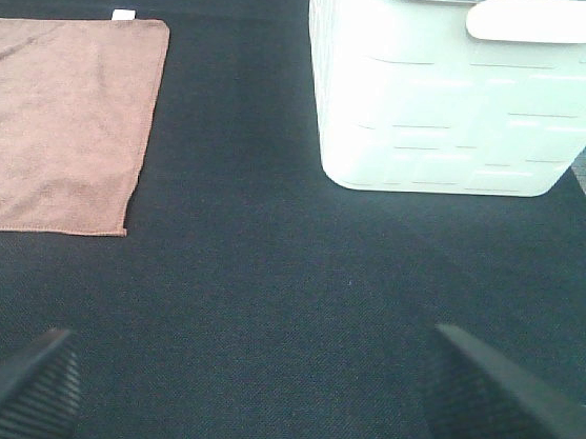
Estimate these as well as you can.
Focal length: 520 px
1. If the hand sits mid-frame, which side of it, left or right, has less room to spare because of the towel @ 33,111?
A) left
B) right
A) left
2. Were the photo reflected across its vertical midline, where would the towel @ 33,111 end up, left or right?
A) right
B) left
A) right
